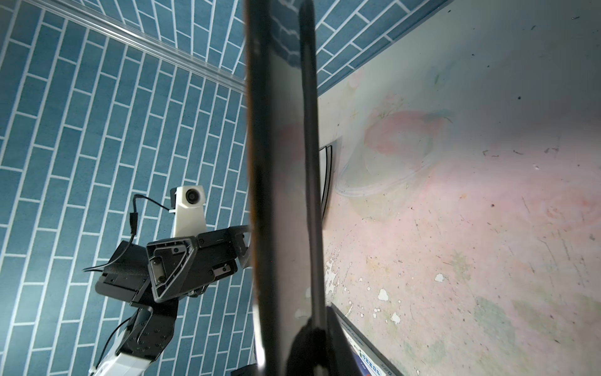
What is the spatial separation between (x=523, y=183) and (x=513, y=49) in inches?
6.30

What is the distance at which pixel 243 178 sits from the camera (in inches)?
30.30

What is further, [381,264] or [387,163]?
[387,163]

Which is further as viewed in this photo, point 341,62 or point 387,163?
point 341,62

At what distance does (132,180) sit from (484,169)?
0.807 metres

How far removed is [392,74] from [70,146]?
807 millimetres

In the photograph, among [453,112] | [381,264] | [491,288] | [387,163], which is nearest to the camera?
[491,288]

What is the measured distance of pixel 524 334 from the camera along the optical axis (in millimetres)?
210

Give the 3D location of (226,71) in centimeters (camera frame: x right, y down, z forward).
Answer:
(-26.2, -39.0, 70.4)

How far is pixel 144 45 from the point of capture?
61.2 cm

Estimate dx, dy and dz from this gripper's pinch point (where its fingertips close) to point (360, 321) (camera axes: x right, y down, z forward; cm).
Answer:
(10.2, 16.4, 29.5)

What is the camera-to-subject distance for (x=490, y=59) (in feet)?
0.916

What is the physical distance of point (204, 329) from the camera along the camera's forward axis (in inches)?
28.32

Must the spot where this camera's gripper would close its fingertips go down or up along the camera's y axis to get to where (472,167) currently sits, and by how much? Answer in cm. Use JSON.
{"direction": "up", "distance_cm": 8.7}

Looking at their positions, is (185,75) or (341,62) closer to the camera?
(341,62)

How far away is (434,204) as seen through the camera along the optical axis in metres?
0.311

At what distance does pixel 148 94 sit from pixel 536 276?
889 millimetres

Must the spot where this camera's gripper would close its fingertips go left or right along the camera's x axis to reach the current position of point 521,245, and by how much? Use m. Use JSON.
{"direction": "right", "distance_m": 0.230}

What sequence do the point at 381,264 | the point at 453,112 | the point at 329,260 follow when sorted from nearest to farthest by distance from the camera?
the point at 453,112 < the point at 381,264 < the point at 329,260

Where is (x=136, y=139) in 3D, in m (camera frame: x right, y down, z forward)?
(-0.494, -0.157, 0.617)

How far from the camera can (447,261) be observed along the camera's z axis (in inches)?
11.10

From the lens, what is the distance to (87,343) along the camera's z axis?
57.7 cm

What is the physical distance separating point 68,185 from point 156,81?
1.151 ft

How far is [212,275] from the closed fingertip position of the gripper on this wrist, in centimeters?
21.7

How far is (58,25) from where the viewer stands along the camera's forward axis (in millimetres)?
542

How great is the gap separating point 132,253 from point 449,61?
0.534 metres

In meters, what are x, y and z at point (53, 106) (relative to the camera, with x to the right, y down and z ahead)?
(-0.640, -0.215, 0.538)
